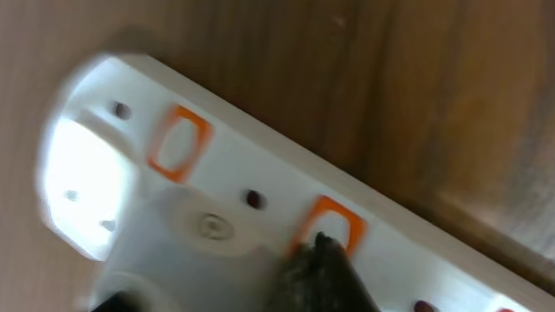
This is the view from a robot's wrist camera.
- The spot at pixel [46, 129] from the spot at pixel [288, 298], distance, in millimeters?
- 163 millimeters.
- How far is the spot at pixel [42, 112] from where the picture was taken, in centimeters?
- 17.7 centimeters.
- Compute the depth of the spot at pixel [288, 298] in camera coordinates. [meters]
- 0.068 meters.
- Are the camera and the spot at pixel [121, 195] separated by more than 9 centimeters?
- Yes.
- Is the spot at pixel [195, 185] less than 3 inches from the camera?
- No.
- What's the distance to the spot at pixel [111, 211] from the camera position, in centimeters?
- 12.7 centimeters.
